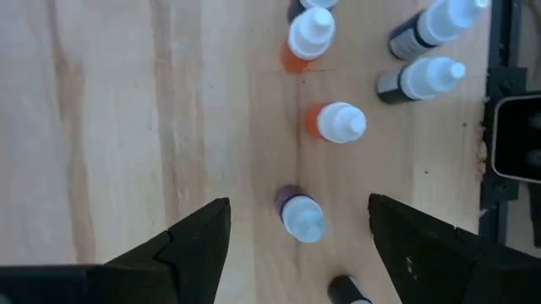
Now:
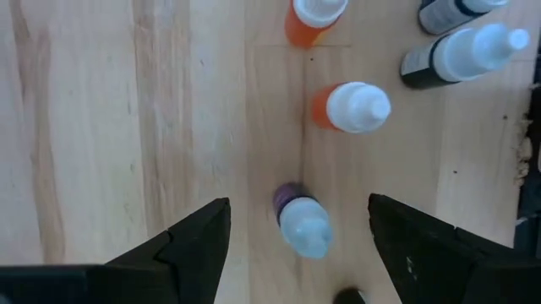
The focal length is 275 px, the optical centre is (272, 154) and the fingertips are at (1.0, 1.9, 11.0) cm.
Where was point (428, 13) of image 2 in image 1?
[396, 44]
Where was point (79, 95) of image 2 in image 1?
[108, 116]
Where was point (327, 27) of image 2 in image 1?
[315, 59]
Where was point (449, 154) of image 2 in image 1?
[420, 158]
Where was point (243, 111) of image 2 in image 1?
[247, 125]
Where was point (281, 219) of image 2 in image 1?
[283, 215]
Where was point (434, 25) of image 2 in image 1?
[401, 53]
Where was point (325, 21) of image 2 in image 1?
[313, 55]
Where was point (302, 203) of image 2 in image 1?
[300, 201]
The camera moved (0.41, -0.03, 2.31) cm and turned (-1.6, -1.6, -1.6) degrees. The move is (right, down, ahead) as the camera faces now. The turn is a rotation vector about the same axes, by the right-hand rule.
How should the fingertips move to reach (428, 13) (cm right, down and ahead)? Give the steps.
In image 1: (396, 44)
Lens distortion: small
Corrected for the turn = (396, 44) rotated by (1.6, 1.6, 1.6) degrees = (410, 37)
Disparity in y = 37 - 13 = 24 px
Pixels from centre = 37 - 154 = -117 px
Depth = (focal length * move down - pixels from centre * move ahead) / disparity = (275 * (-0.03) - (-117) * 2.31) / 24 = (-8.25 - (-270.27)) / 24 = 262.02 / 24 = 10.9 cm
Right of the camera: about 6.3 cm
Down from the camera: about -5.7 cm
From the fingertips = (right, down, depth) - fingertips = (6.3, -5.7, 10.9) - (1.0, 1.9, 11.0) = (5.3, -7.6, -0.1) cm
Between the fingers? no
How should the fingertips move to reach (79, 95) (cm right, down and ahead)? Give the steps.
In image 1: (108, 116)
Lens distortion: small
Corrected for the turn = (108, 116) rotated by (1.6, 1.6, 1.6) degrees = (119, 104)
Disparity in x = 119 - 79 = 40 px
Pixels from centre = 119 - 272 = -153 px
Depth = (focal length * move right - pixels from centre * move ahead) / disparity = (275 * 0.41 - (-153) * 2.31) / 40 = (112.75 - (-353.43)) / 40 = 466.18 / 40 = 11.7 cm
Right of the camera: about -8.4 cm
Down from the camera: about -2.6 cm
From the fingertips = (right, down, depth) - fingertips = (-8.4, -2.6, 11.7) - (1.0, 1.9, 11.0) = (-9.4, -4.5, 0.7) cm
Between the fingers? no
